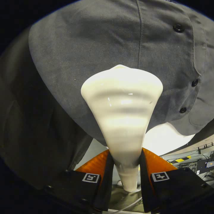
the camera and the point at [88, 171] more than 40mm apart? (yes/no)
Yes
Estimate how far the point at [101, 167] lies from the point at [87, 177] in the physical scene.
29mm
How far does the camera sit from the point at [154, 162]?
83mm
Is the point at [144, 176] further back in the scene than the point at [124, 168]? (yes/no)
No
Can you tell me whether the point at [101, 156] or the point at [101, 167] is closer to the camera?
The point at [101, 167]
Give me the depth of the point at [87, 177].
62mm
